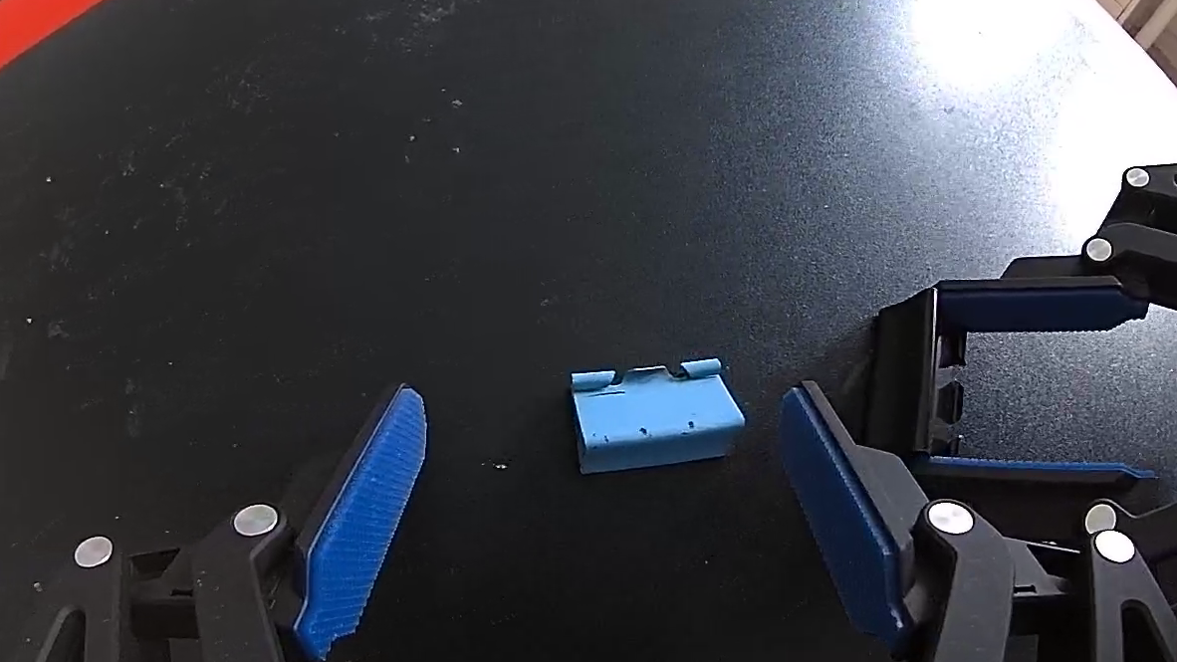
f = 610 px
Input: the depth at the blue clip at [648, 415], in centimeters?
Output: 11.5 cm.
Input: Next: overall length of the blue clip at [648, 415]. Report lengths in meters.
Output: 0.031 m.
